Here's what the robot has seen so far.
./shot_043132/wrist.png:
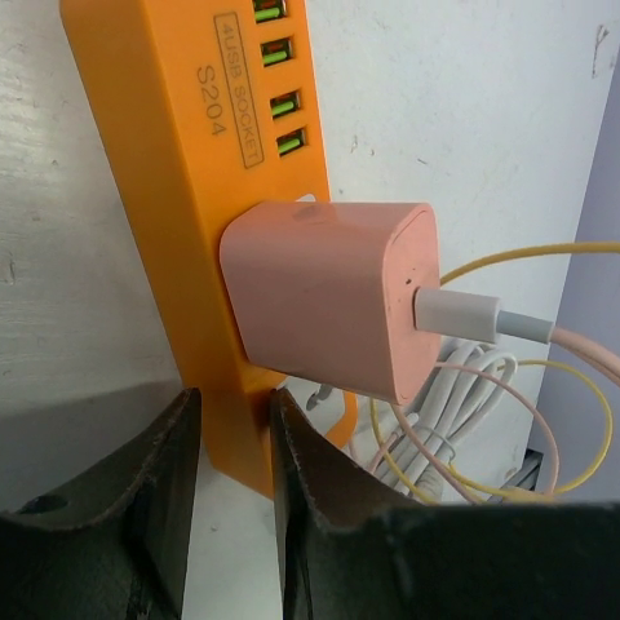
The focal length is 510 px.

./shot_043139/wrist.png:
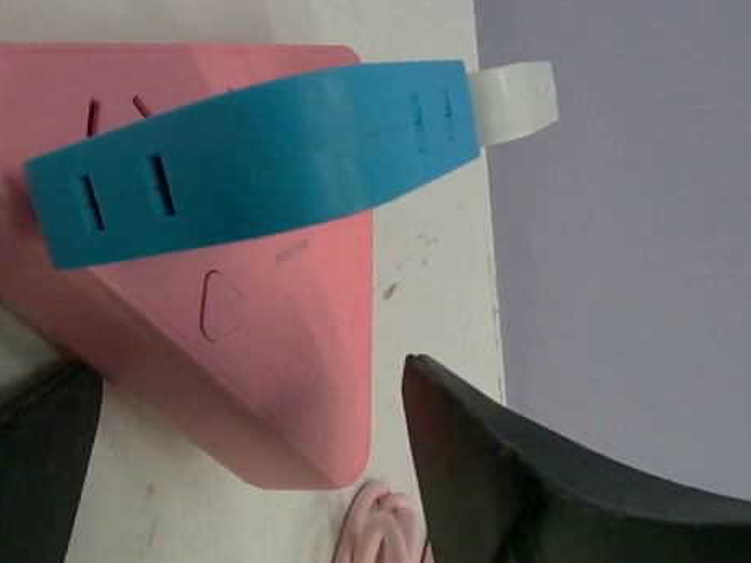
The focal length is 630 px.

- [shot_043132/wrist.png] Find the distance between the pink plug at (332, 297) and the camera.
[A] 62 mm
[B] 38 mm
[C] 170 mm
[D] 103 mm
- D
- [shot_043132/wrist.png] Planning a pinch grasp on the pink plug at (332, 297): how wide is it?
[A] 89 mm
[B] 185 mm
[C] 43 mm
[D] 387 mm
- C
